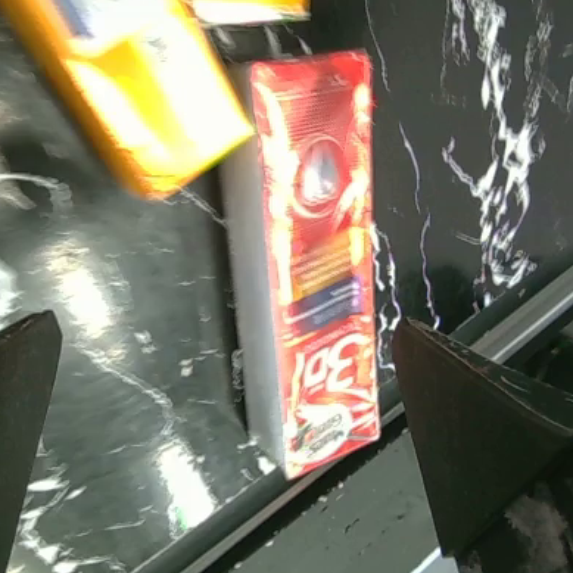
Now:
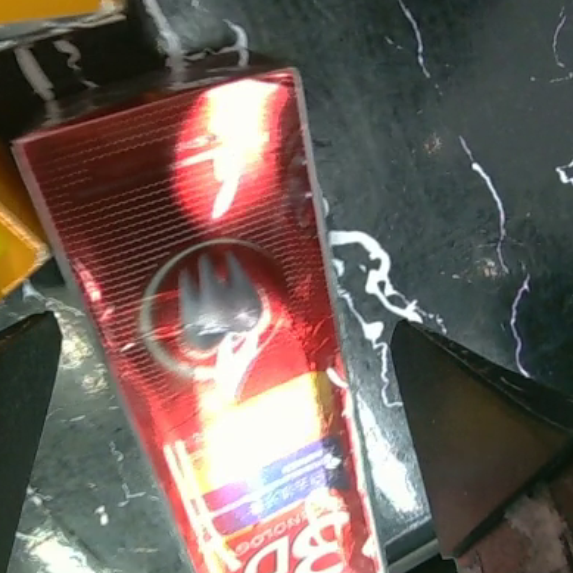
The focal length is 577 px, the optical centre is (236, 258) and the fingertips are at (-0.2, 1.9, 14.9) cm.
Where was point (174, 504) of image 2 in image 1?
[277, 307]
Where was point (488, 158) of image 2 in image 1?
[411, 137]
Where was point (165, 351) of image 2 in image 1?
[295, 193]
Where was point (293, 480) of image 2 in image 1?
[337, 303]
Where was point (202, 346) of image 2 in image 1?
[312, 197]
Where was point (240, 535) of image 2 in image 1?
[306, 339]
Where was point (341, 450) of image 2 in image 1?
[363, 284]
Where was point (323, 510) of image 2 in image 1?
[348, 330]
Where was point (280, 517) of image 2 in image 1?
[327, 330]
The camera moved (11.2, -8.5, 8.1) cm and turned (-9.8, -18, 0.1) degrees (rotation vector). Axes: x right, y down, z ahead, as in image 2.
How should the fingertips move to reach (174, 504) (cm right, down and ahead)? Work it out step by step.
Same point in image 1: (277, 307)
Lens distortion: small
Without the rotation = (277, 307) rotated by (9.8, 18, -0.1) degrees = (470, 207)
Parallax in y = 207 - 504 = -297 px
Pixels from centre = 207 - 258 = -51 px
Depth = (focal length · move down - pixels from centre · move ahead) / parallax = (577 · (-8.5) - (-51) · 8.1) / (-297) = (-4904.5 - (-413.1)) / (-297) = -4491.4 / (-297) = 15.1 cm
Right of the camera = (x - centre x) · depth / focal length = (174 - 236) · 15.1 / 577 = -1.6 cm
Down from the camera = (y - centre y) · depth / focal length = (504 - 258) · 15.1 / 577 = 6.4 cm
Offset = (right, down, depth) - fingertips = (-1.6, 6.4, 15.1) - (-0.2, 1.9, 14.9) = (-1.4, 4.5, 0.2) cm
If I closed now, would that point be between the fingertips? no
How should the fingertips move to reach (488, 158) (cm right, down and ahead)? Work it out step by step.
Same point in image 1: (411, 137)
Lens distortion: small
Without the rotation = (411, 137) rotated by (9.8, 18, -0.1) degrees = (657, -4)
Parallax in x = 657 - 488 = 169 px
Pixels from centre = 657 - 236 = 421 px
Depth = (focal length · move right - pixels from centre · move ahead) / parallax = (577 · 11.2 - 421 · 8.1) / 169 = (6462.4 - 3410.1) / 169 = 3052.3 / 169 = 18.1 cm
Right of the camera = (x - centre x) · depth / focal length = (488 - 236) · 18.1 / 577 = 7.9 cm
Down from the camera = (y - centre y) · depth / focal length = (158 - 258) · 18.1 / 577 = -3.1 cm
Offset = (right, down, depth) - fingertips = (7.9, -3.1, 18.1) - (-0.2, 1.9, 14.9) = (8.1, -5.0, 3.2) cm
If I closed now, would that point be between the fingertips? no
